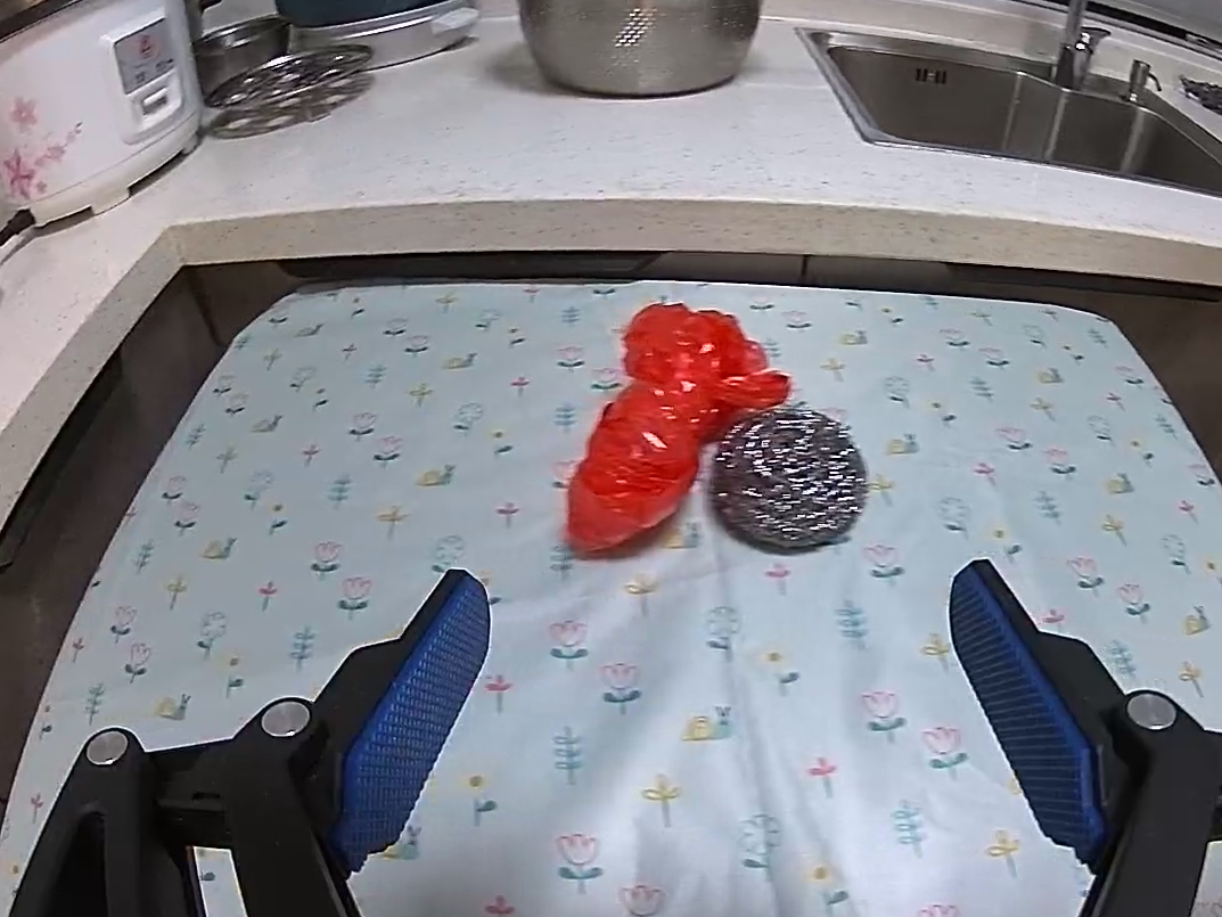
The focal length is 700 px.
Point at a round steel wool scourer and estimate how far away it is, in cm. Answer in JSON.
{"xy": [789, 479], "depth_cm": 31.6}
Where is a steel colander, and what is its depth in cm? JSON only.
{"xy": [641, 17], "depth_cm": 53.2}
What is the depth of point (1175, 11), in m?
0.884
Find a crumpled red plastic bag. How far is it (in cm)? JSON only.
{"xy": [667, 427], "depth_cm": 28.9}
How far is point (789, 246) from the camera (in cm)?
47.0
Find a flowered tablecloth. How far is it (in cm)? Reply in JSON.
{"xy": [713, 780], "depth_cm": 23.8}
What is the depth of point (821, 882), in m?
0.207
